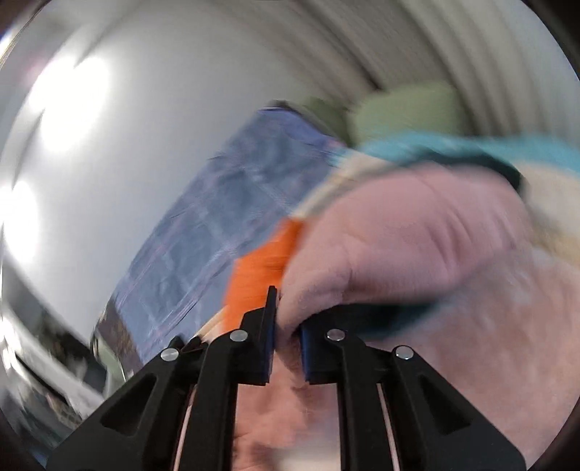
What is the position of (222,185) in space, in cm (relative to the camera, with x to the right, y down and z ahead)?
(-31.4, -24.6, 103.2)

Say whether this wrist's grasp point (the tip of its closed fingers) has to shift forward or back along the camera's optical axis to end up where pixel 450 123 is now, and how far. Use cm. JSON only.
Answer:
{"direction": "forward", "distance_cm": 35.4}

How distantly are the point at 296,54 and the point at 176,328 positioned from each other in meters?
1.679

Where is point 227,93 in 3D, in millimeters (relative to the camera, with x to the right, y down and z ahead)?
(-347, -842, 1085)

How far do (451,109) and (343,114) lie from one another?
2.393 feet

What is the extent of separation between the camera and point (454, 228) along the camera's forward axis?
122 mm

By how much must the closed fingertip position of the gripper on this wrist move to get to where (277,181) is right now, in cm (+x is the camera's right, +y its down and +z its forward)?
(-4.5, -28.2, 85.1)

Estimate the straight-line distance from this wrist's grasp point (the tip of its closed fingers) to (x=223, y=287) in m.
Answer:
0.856

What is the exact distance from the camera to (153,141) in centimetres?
105.2

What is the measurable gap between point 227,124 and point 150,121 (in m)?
0.483

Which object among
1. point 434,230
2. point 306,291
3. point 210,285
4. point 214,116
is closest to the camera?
point 306,291

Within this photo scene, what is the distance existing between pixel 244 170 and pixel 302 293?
1009 millimetres

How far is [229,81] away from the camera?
3.500 ft

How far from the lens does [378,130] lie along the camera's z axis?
78.5 centimetres

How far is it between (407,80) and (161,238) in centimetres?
140.2

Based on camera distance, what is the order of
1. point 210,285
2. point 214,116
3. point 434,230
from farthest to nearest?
point 214,116, point 210,285, point 434,230

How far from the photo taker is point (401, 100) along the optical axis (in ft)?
2.014

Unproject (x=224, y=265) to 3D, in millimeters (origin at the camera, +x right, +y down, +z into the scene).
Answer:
(-274, 125, 949)

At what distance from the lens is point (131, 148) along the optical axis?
1.027 m

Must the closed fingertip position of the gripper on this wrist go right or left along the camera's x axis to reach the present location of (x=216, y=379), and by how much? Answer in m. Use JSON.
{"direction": "left", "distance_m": 0.022}

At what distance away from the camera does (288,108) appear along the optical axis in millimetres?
1007

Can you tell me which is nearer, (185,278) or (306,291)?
(306,291)

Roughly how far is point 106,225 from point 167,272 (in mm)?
596

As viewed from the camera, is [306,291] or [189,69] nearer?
[306,291]

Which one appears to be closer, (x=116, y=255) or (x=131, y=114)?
(x=131, y=114)

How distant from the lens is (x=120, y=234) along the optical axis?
111.9cm

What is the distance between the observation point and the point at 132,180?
107.5cm
